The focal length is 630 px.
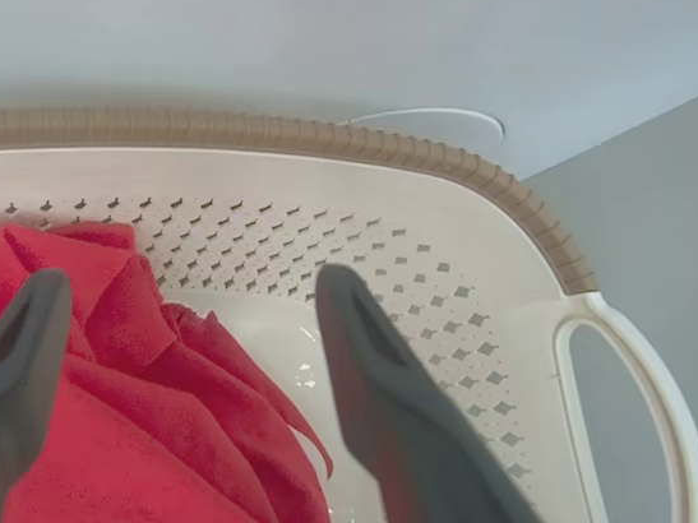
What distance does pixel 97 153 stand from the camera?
201 millimetres

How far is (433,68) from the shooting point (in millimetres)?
235

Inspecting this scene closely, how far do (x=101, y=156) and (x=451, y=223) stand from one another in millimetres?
135

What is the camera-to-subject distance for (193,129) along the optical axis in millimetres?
213

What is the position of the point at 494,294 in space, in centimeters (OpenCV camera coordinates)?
(5.5, 1.3, 26.6)

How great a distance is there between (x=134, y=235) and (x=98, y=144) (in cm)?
5.3

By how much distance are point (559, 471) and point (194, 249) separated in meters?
0.165

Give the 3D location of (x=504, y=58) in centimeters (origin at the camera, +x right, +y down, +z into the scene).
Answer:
(5.4, -7.3, 23.9)

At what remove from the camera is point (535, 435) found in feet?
0.853

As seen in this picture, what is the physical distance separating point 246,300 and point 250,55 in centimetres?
15.4

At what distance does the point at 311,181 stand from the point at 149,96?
0.071 metres

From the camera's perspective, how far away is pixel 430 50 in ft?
0.729

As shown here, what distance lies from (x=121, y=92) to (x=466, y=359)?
0.572 feet

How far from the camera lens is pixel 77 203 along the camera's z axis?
223mm

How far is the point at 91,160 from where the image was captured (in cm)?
20.3

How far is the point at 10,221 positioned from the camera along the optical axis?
217mm

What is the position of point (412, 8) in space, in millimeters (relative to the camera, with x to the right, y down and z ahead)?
(19, -77, 196)

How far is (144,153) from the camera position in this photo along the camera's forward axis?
0.208 metres
